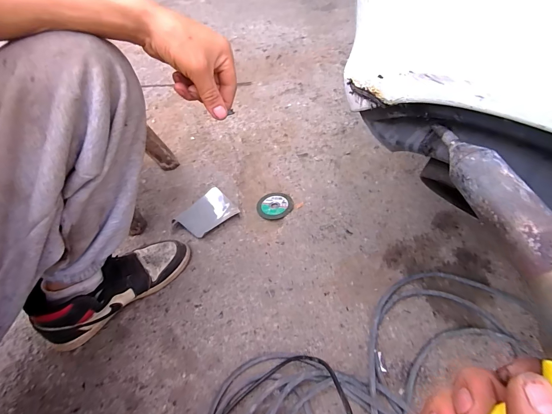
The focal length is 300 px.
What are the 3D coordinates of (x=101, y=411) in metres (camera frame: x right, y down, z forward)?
(-0.268, 0.315, 0.456)

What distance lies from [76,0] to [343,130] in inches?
28.67

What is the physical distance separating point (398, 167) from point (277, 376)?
58.5cm

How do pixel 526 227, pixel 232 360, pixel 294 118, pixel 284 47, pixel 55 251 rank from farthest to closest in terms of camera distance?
pixel 284 47 > pixel 294 118 > pixel 232 360 > pixel 55 251 > pixel 526 227

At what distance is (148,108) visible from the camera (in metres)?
1.017

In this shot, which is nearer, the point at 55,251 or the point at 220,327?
the point at 55,251

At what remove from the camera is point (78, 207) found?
0.344m

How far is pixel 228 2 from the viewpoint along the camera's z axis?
1.703 meters

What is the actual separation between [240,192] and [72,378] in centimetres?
47.5

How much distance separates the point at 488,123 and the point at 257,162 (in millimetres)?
646

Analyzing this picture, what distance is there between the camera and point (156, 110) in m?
1.017

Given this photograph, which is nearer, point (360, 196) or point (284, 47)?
point (360, 196)

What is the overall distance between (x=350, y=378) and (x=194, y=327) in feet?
0.903

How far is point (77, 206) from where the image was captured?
1.127 feet

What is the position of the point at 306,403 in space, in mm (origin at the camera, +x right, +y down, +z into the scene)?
(46, 288, 435)

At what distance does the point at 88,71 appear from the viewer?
287mm

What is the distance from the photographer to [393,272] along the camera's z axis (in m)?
0.592

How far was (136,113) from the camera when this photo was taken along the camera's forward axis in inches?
14.17

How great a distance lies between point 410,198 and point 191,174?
1.809 ft

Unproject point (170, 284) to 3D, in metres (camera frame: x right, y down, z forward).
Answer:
(-0.206, 0.153, 0.581)

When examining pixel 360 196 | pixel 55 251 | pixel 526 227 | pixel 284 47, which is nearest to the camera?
pixel 526 227

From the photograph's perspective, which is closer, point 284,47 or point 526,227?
point 526,227

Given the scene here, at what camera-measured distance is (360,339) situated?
19.89 inches
